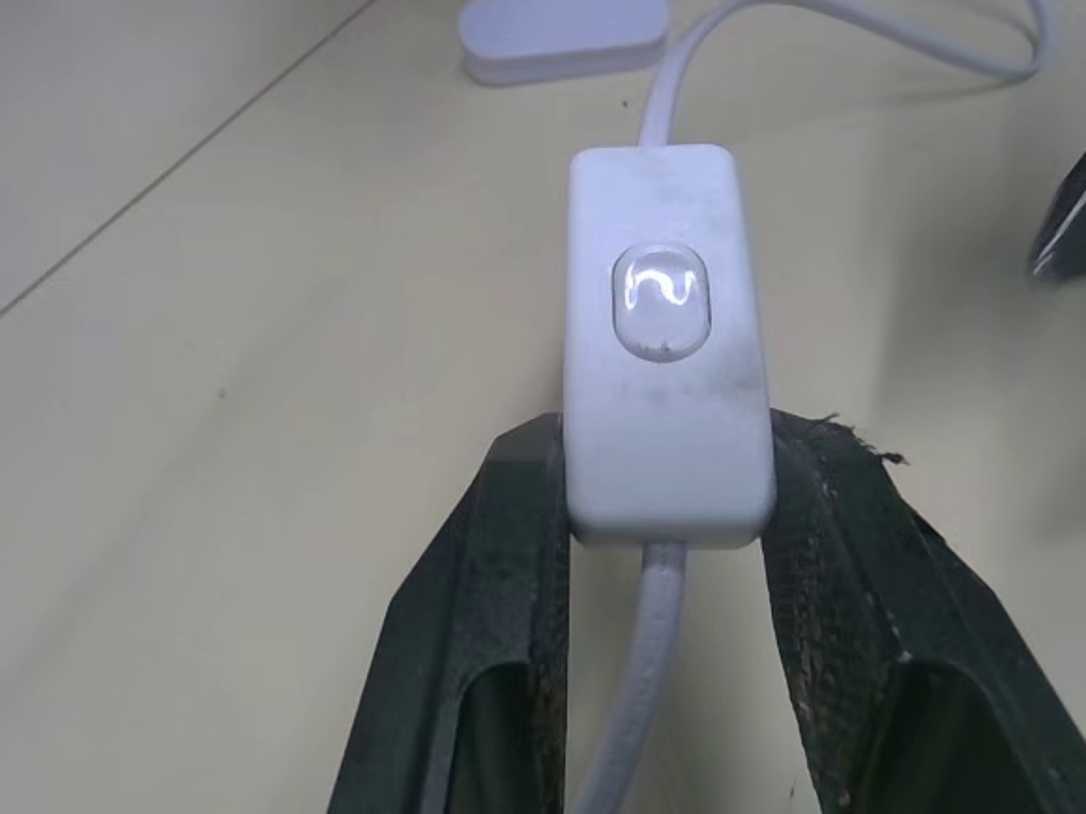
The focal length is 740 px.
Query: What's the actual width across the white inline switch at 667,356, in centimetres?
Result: 2.3 centimetres
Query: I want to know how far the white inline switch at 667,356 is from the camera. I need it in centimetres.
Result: 8.5 centimetres
